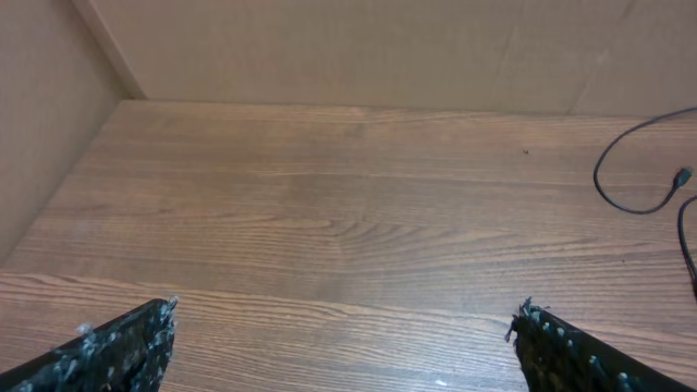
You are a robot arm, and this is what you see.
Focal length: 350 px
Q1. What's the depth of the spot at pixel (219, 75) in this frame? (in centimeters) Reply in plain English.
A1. Somewhere near 65.8 cm.

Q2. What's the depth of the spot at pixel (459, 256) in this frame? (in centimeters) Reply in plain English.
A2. Somewhere near 48.5 cm.

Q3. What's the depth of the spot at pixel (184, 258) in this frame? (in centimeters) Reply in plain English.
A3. Somewhere near 50.5 cm.

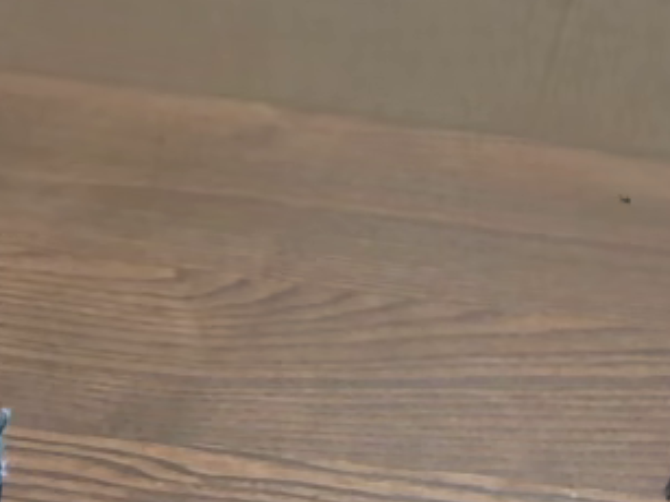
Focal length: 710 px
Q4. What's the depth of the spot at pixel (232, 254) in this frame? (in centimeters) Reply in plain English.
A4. Somewhere near 42.4 cm.

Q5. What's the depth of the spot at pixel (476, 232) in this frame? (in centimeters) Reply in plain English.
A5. Somewhere near 47.8 cm.

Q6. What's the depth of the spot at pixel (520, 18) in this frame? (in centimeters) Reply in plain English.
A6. Somewhere near 56.9 cm.

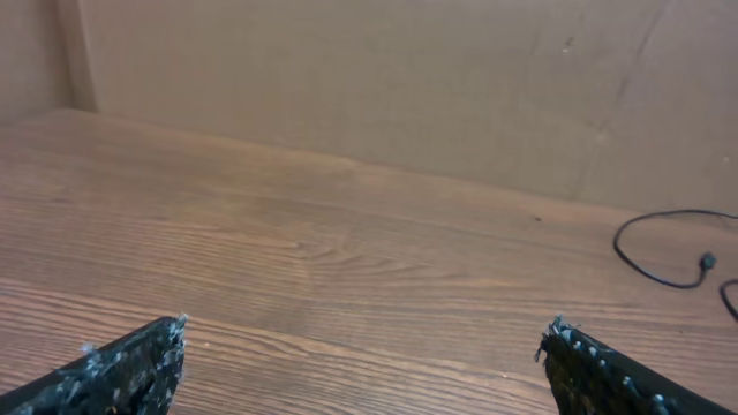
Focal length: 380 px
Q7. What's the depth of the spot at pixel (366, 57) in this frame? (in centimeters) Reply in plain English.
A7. Somewhere near 55.6 cm.

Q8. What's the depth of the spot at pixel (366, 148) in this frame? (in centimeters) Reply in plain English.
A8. Somewhere near 62.1 cm.

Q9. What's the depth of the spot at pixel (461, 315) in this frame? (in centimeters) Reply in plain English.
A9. Somewhere near 34.9 cm.

